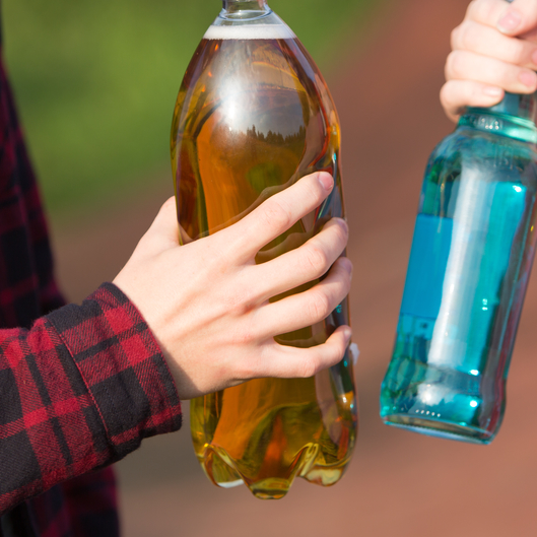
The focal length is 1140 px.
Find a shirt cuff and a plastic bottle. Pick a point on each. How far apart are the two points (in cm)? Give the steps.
Shirt cuff: pixel (120, 367), depth ~ 59.5 cm
Plastic bottle: pixel (227, 179), depth ~ 66.8 cm
Gap in the image plane ~ 11.8 cm
Depth gap = 66.8 - 59.5 = 7.3 cm
Straight-line distance = sqrt(gap in the image plane**2 + depth gap**2) = sqrt(11.8**2 + 7.3**2) = 13.9 cm
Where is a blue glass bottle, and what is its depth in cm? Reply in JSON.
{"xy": [468, 276], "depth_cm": 69.7}
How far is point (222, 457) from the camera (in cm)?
72.0
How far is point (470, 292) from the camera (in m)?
0.698
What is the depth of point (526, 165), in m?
0.704
